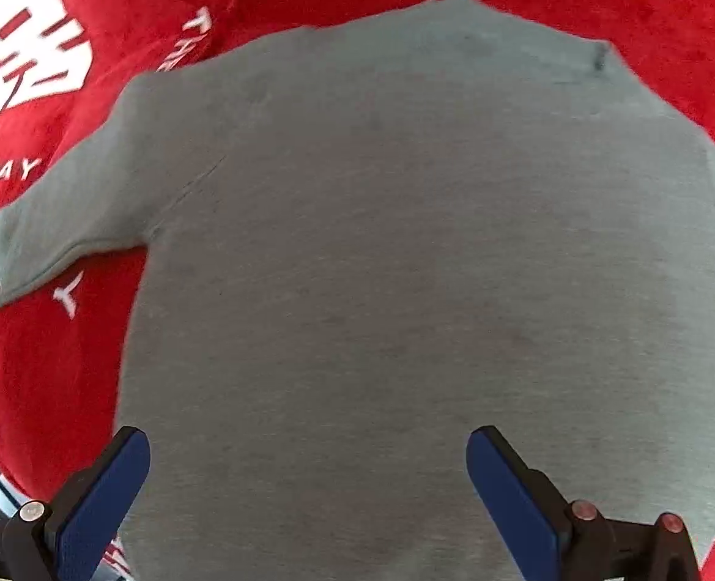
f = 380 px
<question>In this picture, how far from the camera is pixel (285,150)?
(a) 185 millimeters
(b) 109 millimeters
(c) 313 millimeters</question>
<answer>a</answer>
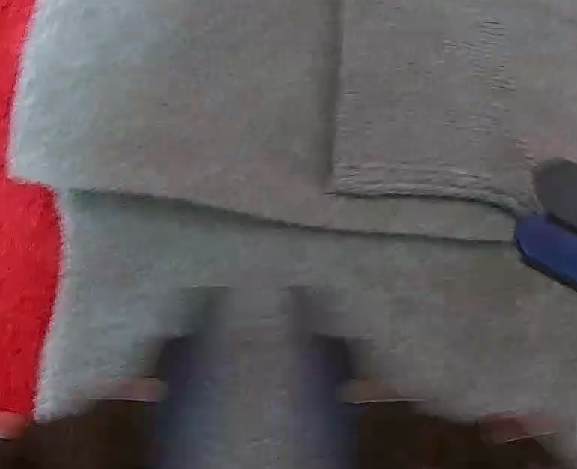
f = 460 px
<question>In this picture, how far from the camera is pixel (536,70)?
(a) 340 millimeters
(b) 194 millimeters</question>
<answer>b</answer>
